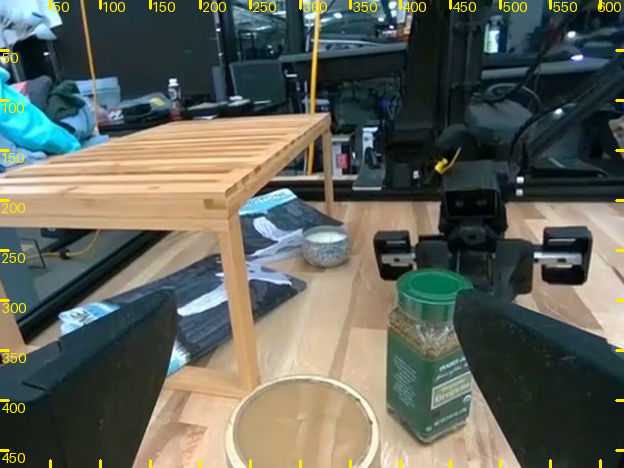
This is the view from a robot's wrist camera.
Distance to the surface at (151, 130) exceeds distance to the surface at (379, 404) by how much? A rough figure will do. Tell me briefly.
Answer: Approximately 27 centimeters.
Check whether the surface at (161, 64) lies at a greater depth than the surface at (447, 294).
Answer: Yep.
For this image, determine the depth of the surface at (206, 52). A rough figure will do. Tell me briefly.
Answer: It's roughly 301 centimeters from the lens.
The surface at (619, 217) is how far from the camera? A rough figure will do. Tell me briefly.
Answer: About 62 centimeters.
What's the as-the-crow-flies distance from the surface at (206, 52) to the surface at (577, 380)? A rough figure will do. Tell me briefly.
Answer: Best guess: 333 centimeters.
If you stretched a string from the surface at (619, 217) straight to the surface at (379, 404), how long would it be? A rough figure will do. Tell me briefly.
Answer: That's roughly 50 centimeters.
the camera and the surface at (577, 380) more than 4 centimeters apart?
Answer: Yep.
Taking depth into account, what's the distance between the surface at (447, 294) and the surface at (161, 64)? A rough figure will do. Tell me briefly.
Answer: I'd say 330 centimeters.
